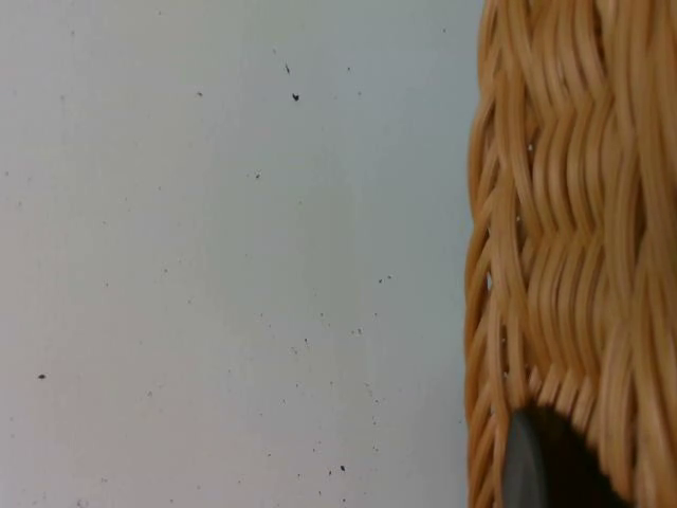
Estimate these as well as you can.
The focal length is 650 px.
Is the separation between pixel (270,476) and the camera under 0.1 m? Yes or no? no
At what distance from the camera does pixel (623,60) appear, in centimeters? around 8.8 cm
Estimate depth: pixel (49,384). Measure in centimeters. around 20.0 cm
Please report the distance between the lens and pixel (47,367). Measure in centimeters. around 20.0 cm
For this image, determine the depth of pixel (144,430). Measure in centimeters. around 21.4 cm
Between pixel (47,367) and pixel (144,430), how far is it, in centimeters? around 3.7 cm
